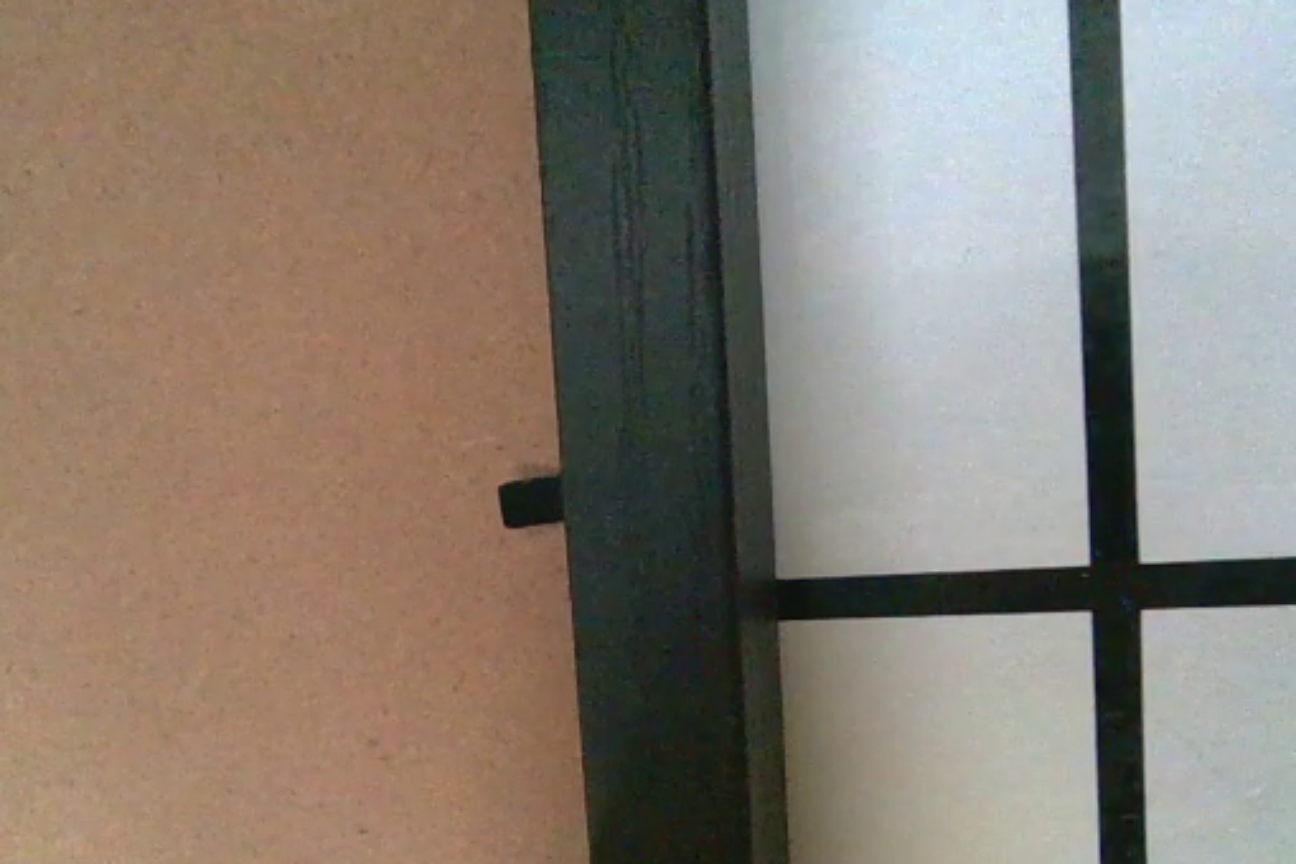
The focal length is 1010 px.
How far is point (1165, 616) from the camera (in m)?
0.085
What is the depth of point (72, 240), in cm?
11.6
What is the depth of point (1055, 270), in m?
0.084
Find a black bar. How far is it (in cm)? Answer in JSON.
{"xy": [639, 41], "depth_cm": 7.7}
